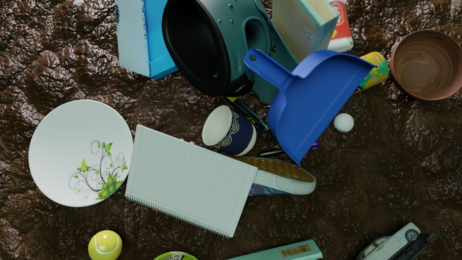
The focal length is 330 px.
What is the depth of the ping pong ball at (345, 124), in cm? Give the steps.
Edges: (333, 122), (354, 122)
Physical span across the line of sight ~ 4.4 cm
Span in the image = 354 - 333 = 21 px
Distance = focal length * physical span / span in the image = 330 * 4.4 / 21 = 69.1 cm
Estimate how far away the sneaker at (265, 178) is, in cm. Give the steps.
Edges: (224, 154), (314, 188)
Physical span across the line of sight ~ 19.7 cm
Span in the image = sqrt((314 - 224)**2 + (188 - 154)**2) = 96 px
Distance = focal length * physical span / span in the image = 330 * 19.7 / 96 = 67.7 cm
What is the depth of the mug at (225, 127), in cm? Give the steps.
Edges: (205, 121), (254, 145)
Physical span across the line of sight ~ 11.3 cm
Span in the image = sqrt((254 - 205)**2 + (145 - 121)**2) = 55 px
Distance = focal length * physical span / span in the image = 330 * 11.3 / 55 = 67.8 cm
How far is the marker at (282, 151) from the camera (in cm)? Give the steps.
Edges: (257, 155), (319, 144)
Physical span across the line of sight ~ 13.5 cm
Span in the image = sqrt((319 - 257)**2 + (155 - 144)**2) = 63 px
Distance = focal length * physical span / span in the image = 330 * 13.5 / 63 = 70.7 cm
